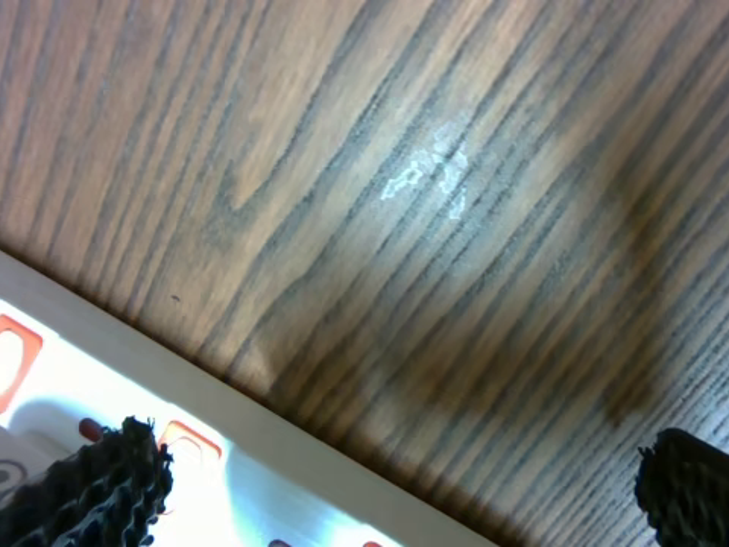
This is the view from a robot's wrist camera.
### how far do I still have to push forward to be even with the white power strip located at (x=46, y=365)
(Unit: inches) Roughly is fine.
1 inch.

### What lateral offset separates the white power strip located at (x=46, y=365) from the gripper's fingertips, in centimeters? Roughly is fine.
9 centimeters to the left.

